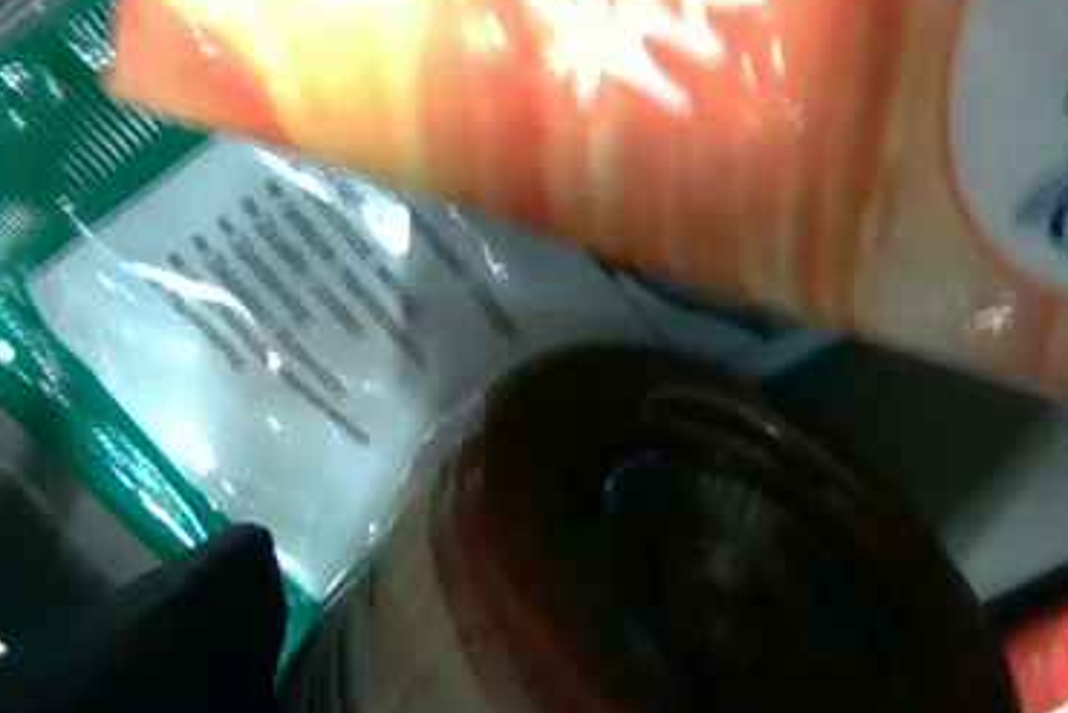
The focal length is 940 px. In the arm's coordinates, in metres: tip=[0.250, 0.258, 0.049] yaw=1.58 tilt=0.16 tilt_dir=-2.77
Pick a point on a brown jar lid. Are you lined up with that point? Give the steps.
Brown jar lid: at (801, 610)
Where the gripper would land: (667, 580)
Offset right in the image: about 0.013 m
Offset up in the image: about -0.002 m
Image right, in the arm's axes = (cos(yaw), sin(yaw)) = (cos(1.58), sin(1.58)) = (-0.009, 1.000)
Image up, in the arm's axes = (-sin(yaw), cos(yaw)) = (-1.000, -0.009)
Move = offset right * image right + offset up * image up = 0.013 * (-0.009, 1.000) + (-0.002) * (-1.000, -0.009) = (0.002, 0.013) m
Target = tip + move = (0.250, 0.258) + (0.002, 0.013) = (0.252, 0.271) m
Length of the move = sqrt(0.002^2 + 0.013^2) = 0.013 m
Lined up (within 0.02 m)? 0.013 < 0.02, so yes
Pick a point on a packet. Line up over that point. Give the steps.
Packet: at (873, 18)
Where the gripper would land: (667, 580)
Offset right in the image: about 0.013 m
Offset up in the image: about 0.058 m
Image right, in the arm's axes = (cos(yaw), sin(yaw)) = (cos(1.58), sin(1.58)) = (-0.009, 1.000)
Image up, in the arm's axes = (-sin(yaw), cos(yaw)) = (-1.000, -0.009)
Move = offset right * image right + offset up * image up = 0.013 * (-0.009, 1.000) + 0.058 * (-1.000, -0.009) = (-0.058, 0.012) m
Target = tip + move = (0.250, 0.258) + (-0.058, 0.012) = (0.192, 0.270) m
Length of the move = sqrt((-0.058)^2 + 0.012^2) = 0.059 m
Lined up to begin with (within 0.02 m)? 0.059 >= 0.02, so no
